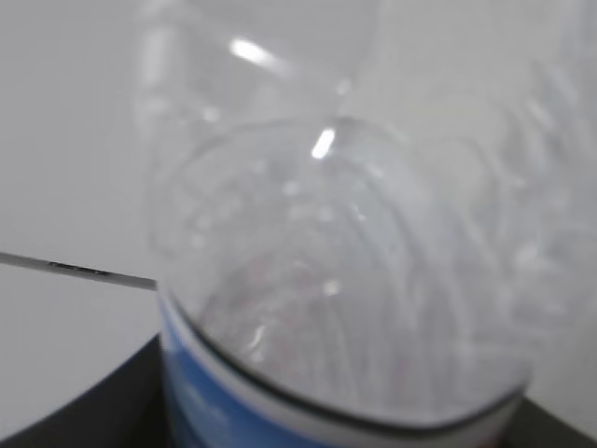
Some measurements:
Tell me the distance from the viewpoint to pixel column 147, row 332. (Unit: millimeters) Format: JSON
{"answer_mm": 343}
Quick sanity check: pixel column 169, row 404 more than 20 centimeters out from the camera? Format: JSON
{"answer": false}
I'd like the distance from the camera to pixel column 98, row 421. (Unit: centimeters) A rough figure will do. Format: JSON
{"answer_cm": 7}
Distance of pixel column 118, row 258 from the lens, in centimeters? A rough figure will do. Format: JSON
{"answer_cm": 33}
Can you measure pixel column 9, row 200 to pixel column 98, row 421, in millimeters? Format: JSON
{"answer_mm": 300}
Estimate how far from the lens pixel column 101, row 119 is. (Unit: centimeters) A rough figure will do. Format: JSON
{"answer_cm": 33}
